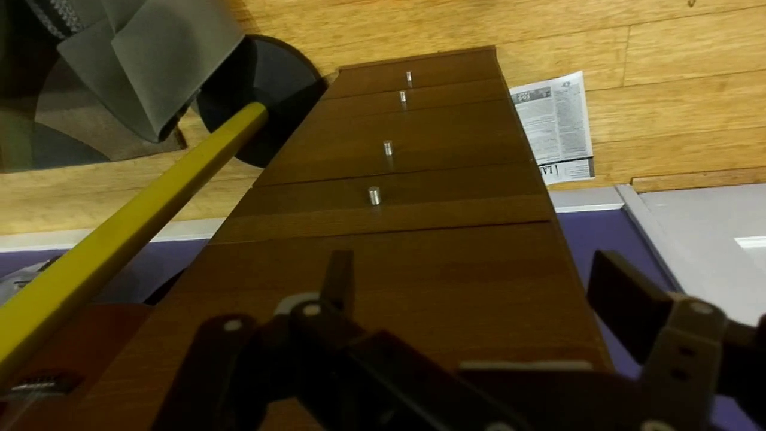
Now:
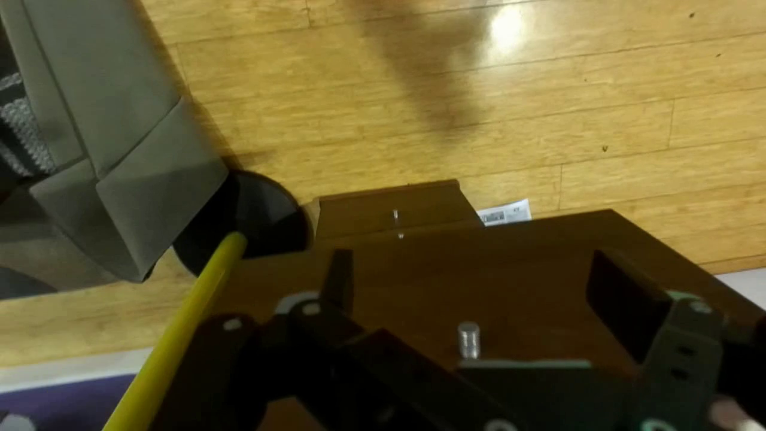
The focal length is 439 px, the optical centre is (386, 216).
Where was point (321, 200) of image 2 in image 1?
[340, 69]
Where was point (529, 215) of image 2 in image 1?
[582, 92]
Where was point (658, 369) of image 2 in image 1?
on the gripper
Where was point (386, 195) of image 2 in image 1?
[409, 63]
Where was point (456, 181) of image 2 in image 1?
[492, 47]
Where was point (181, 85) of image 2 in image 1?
out of view
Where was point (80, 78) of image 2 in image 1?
out of view
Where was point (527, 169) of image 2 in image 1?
[584, 33]
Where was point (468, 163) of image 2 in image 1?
[510, 25]
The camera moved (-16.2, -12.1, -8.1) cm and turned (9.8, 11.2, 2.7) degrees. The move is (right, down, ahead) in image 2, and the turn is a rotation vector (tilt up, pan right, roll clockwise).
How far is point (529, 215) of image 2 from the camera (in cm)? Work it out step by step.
Same point in image 1: (582, 92)
Lens distortion: small
With the camera's turn undone = (582, 92) rotated by (-9.8, -11.2, -2.7) degrees = (478, 169)
Parallax in x = 478 - 529 = -51 px
Pixels from centre = 478 - 386 = 92 px
Depth = (focal length * move right - pixels from centre * move ahead) / parallax = (439 * (-16.2) - 92 * (-8.1)) / (-51) = (-7111.8 - (-745.2)) / (-51) = -6366.6 / (-51) = 124.8 cm
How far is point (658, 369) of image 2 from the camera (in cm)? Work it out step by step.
Same point in image 1: it moves with the camera, so can't triangulate
Estimated depth ~ 8.5 cm
